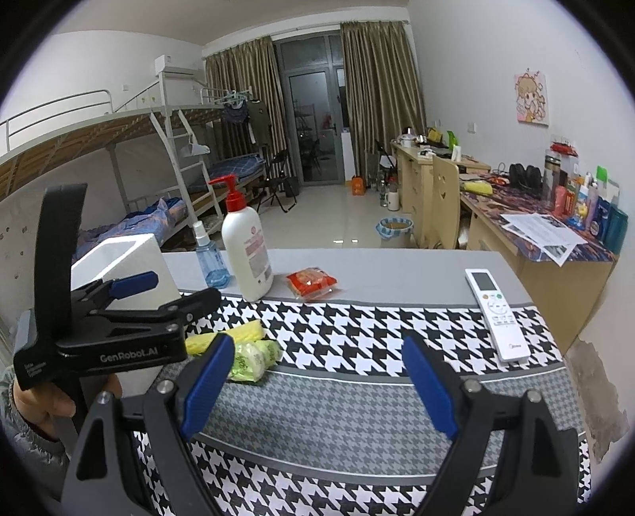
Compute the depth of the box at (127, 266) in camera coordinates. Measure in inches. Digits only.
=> 8.9
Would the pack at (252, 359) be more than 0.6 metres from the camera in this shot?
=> no
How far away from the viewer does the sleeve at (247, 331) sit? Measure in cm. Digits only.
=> 28.4
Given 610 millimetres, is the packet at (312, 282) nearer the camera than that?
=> yes
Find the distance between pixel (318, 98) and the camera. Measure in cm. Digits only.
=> 312.5
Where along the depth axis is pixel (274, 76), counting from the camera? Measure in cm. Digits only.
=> 283.2
